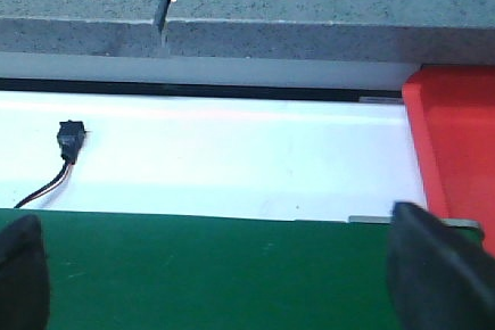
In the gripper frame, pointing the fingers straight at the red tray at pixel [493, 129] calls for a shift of 235 millimetres to the right and 122 millimetres down.
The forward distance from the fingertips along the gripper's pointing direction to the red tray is 345 millimetres.
